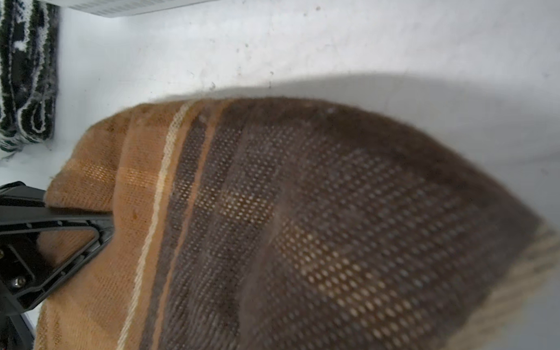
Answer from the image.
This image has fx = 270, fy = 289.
How do the surface at (224, 50) and the surface at (156, 302) compare, which is closer to the camera? the surface at (156, 302)
Compute the norm of the vector from the surface at (526, 130) to the surface at (156, 302). approx. 156 millimeters
Measure the surface at (207, 40) to the surface at (224, 50), straight line. approx. 18 millimeters
What is the distance between the camera and the surface at (162, 270)? approx. 126 millimeters
Identify whichever of the surface at (526, 130) and the surface at (190, 61) lies farther from the camera. the surface at (190, 61)
